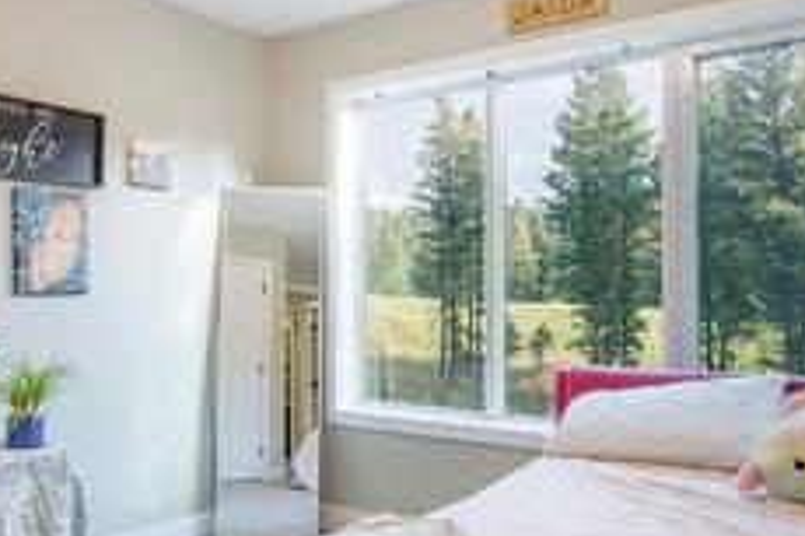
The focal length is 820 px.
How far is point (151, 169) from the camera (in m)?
3.651
